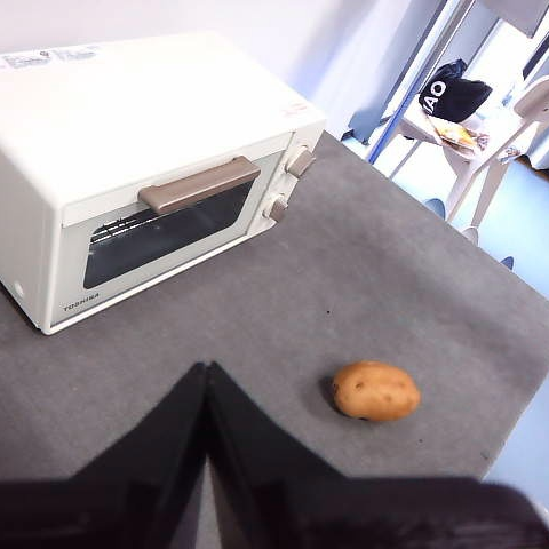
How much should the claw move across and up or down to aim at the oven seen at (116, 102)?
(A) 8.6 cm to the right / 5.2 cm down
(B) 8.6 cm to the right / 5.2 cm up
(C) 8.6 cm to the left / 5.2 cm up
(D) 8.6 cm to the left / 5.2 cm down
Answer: (C)
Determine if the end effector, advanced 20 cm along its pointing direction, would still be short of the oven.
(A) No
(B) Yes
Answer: (B)
